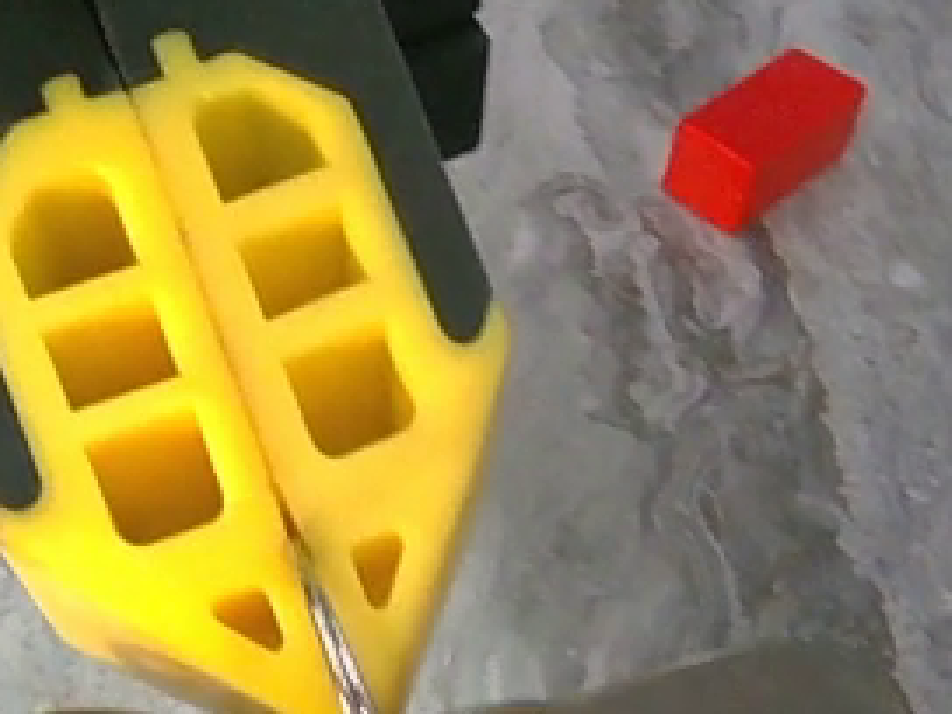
> how wide the red block is?
roughly 3.8 centimeters
> Give the true size of the red block along its longest axis.
roughly 6.6 centimeters
> How far away does the red block sit from the point where this was shot?
roughly 41.6 centimeters
